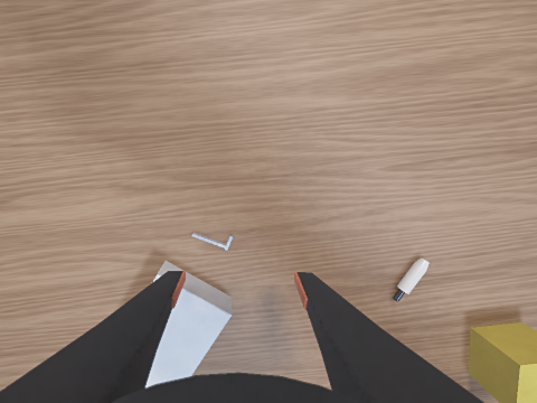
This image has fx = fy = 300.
the hex key at (214, 241) left or right of hand:
left
gripper tip distance to the plug at (411, 278):
18.0cm
remaining end effector advance to the box at (189, 328):
7.0cm
Wrist-cam up/down from the gripper axis toward the block at (523, 365):
down
